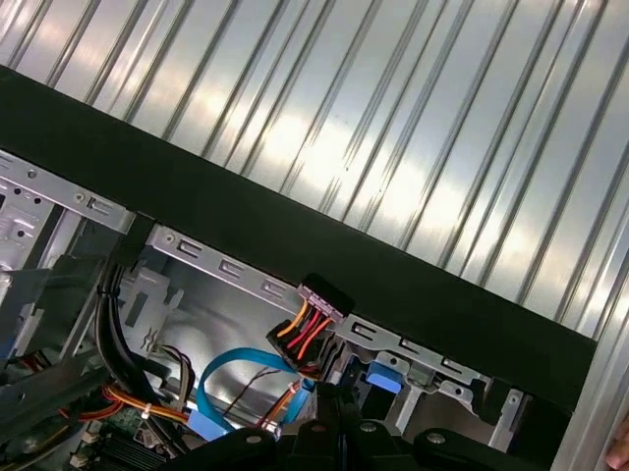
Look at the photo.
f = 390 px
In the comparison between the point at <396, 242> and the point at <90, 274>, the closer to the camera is the point at <90, 274>.
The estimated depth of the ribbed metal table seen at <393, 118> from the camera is thirty-seven centimetres.
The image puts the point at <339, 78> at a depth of thirty-seven centimetres.
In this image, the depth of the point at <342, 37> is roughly thirty-seven centimetres.
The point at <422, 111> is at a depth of thirty-seven centimetres.
